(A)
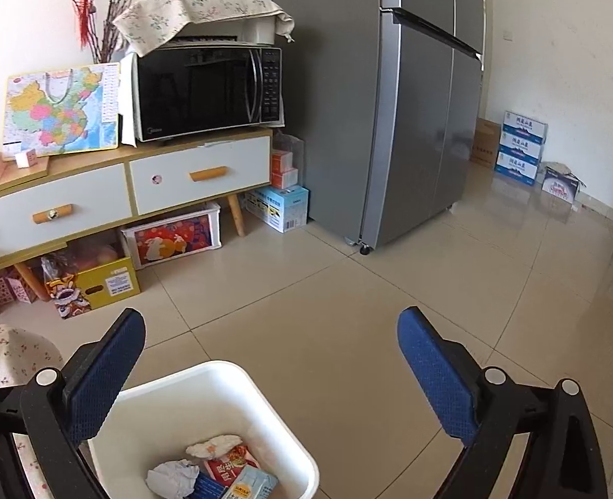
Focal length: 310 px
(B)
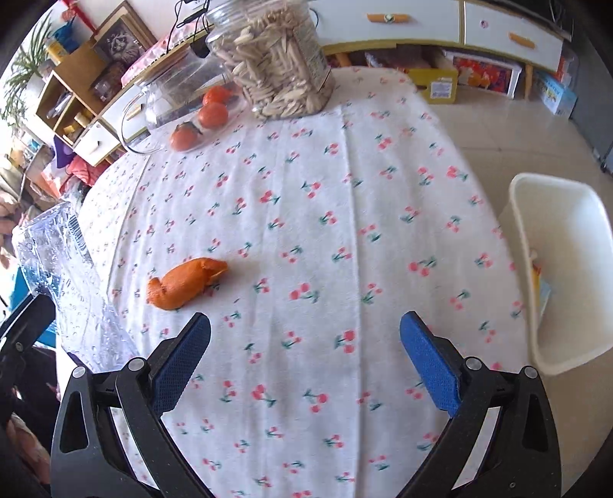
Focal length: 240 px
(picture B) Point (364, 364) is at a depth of 12.6 centimeters.
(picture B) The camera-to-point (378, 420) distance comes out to 10.9 centimeters.
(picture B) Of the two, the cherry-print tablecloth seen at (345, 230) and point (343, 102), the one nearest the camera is the cherry-print tablecloth seen at (345, 230).
